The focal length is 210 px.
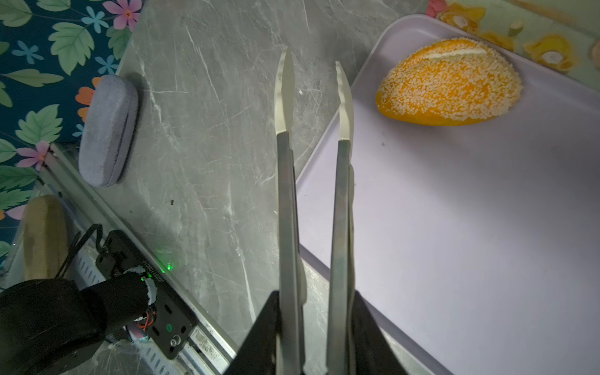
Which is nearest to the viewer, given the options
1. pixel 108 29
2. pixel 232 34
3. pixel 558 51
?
pixel 558 51

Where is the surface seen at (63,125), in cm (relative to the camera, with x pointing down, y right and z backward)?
(-9.7, -47.0, -39.5)

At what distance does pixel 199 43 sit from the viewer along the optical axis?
30.0 centimetres

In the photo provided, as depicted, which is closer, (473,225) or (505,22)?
(505,22)

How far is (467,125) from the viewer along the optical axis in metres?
0.206

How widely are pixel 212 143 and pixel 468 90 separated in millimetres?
293

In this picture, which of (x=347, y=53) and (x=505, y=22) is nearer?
(x=505, y=22)

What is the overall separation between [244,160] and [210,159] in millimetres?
55

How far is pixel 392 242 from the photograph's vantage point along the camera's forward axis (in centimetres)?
22.6

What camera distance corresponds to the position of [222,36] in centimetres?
28.8

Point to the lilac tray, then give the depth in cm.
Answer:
(455,227), 20.9 cm

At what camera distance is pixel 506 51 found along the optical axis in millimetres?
188

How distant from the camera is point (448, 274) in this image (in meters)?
0.211

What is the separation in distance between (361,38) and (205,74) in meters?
0.215

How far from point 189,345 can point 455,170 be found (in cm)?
40.5

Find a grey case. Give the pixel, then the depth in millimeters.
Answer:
[108, 130], 303 millimeters

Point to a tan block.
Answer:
(45, 237)

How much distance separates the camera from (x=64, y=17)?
327 mm

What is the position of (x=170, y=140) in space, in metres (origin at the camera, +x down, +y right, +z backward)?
(-0.057, -0.215, -0.315)

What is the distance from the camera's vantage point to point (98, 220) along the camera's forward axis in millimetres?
356
